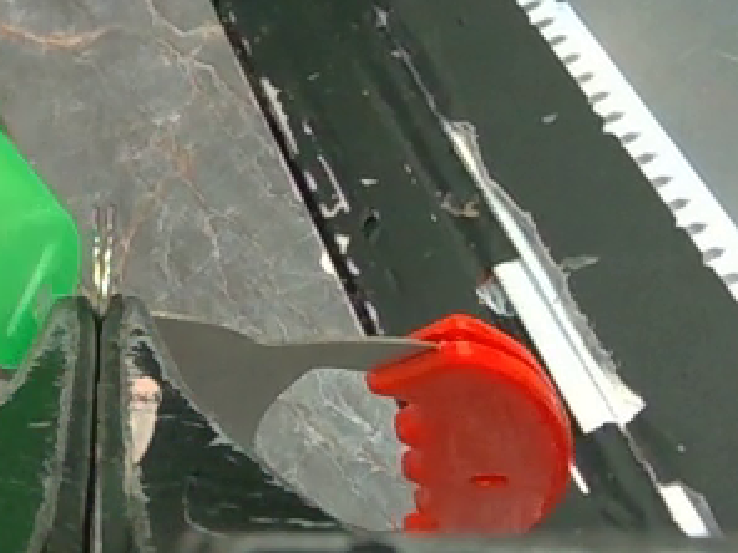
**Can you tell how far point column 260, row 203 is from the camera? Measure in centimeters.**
46.0

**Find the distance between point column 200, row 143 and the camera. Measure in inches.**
18.9

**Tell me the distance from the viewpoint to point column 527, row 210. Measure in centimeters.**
43.1

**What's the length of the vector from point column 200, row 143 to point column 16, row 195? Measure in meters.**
0.366

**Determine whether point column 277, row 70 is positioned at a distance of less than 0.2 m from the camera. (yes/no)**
No

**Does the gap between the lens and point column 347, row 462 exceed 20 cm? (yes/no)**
Yes

